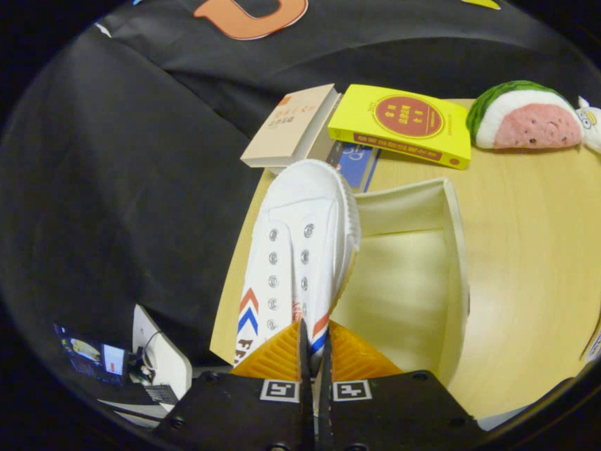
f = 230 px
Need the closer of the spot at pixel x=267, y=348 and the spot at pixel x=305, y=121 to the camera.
spot at pixel x=267, y=348
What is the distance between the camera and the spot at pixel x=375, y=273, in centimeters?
33.7
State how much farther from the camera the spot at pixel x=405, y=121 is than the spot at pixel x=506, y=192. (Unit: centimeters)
8.9
